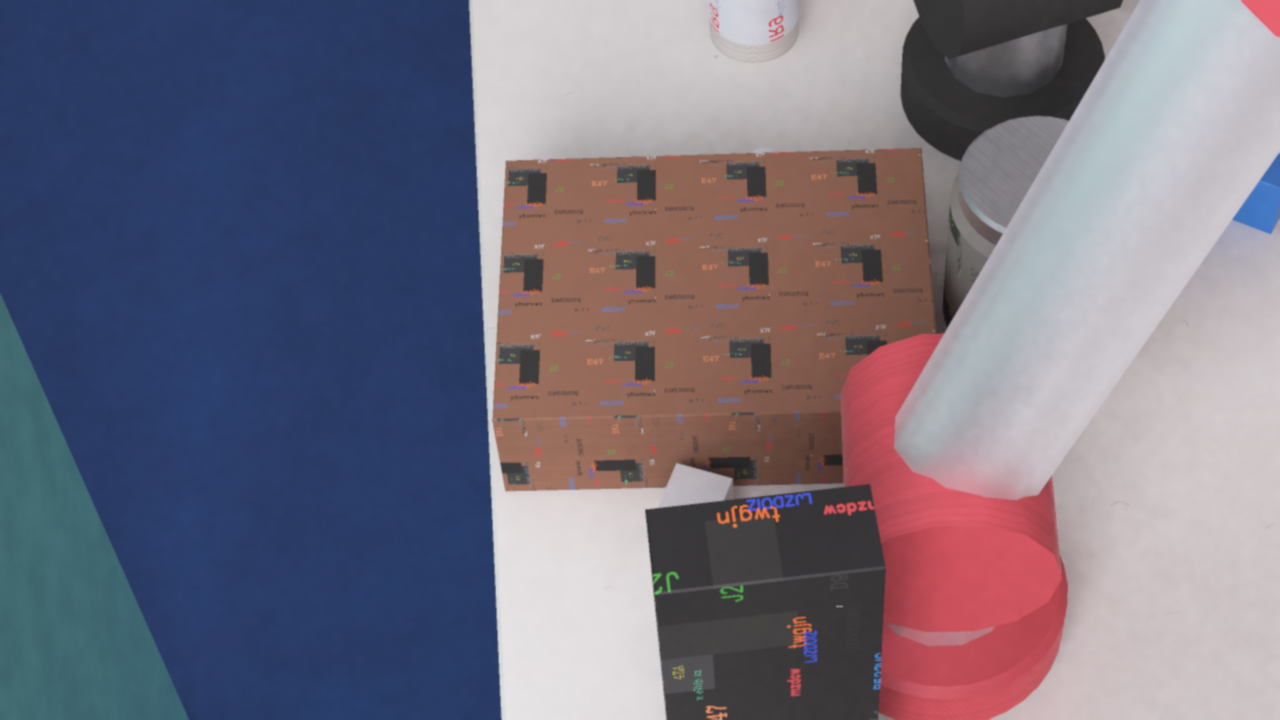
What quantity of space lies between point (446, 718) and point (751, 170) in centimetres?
106.9

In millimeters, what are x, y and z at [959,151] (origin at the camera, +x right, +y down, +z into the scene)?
(167, -109, 1281)

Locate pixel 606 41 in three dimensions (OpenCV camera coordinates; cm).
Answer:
(-1.9, -17.7, 135.6)

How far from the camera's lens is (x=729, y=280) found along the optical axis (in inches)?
46.27

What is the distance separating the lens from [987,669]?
1.076 meters

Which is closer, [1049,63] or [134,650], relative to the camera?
[1049,63]

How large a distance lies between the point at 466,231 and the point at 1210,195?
67.39 inches

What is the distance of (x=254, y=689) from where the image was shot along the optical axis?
2202 millimetres

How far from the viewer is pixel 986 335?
92.5 cm

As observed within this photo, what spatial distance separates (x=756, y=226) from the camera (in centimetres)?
119.4

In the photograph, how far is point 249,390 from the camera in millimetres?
2397

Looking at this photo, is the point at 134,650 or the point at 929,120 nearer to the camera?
the point at 929,120

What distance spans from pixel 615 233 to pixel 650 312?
52 millimetres

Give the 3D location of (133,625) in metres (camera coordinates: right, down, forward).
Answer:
(-0.405, 0.212, 1.957)

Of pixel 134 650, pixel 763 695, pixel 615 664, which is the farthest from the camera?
pixel 134 650

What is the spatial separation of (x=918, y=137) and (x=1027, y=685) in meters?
0.339

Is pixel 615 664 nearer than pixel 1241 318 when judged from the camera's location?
Yes

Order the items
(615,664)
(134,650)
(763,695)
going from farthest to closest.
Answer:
1. (134,650)
2. (615,664)
3. (763,695)

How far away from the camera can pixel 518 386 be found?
3.759 feet

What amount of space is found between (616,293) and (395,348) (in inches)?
49.74

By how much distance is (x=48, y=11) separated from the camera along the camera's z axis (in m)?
2.715

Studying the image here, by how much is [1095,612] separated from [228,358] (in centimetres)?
143.7

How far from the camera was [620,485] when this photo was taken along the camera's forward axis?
1180 millimetres
